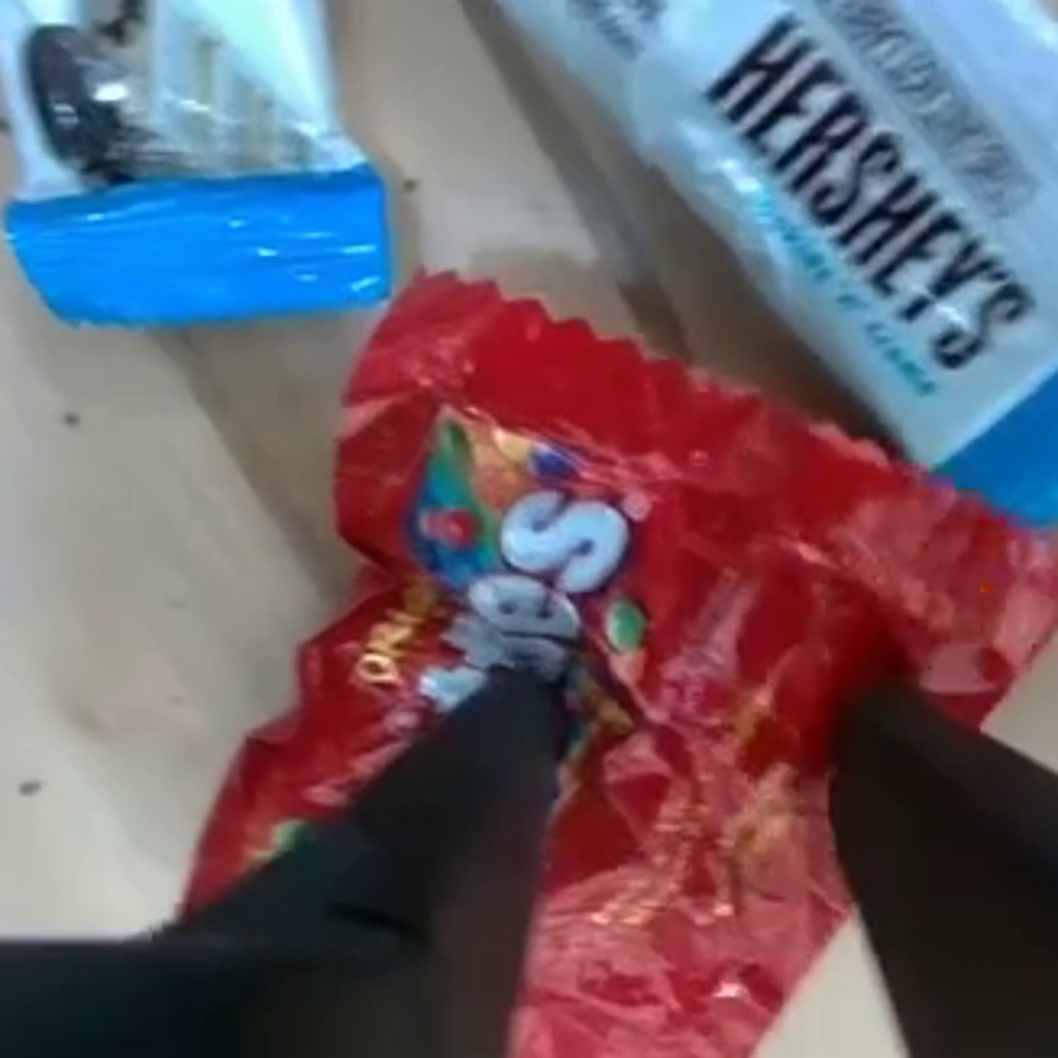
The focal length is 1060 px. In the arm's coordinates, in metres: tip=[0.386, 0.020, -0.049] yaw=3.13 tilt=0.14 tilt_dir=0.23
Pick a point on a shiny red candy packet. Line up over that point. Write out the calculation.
Shiny red candy packet: pixel (629, 535)
Spot straight below the gripper: (714, 723)
Gap right in the image ~ -0.008 m
Gap up in the image ~ 0.024 m
Image right, in the arm's axes = (cos(yaw), sin(yaw)) = (cos(3.13), sin(3.13)) = (-1.000, 0.012)
Image up, in the arm's axes = (-sin(yaw), cos(yaw)) = (-0.012, -1.000)
Move = gap right * image right + gap up * image up = -0.008 * (-1.000, 0.012) + 0.024 * (-0.012, -1.000) = (0.008, -0.024) m
New position = tip + move = (0.386, 0.020) + (0.008, -0.024) = (0.394, -0.004) m
Length of the move = sqrt(0.008**2 + (-0.024)**2) = 0.025 m
Lined up before moving (within 0.02 m)? 0.025 >= 0.02, so no
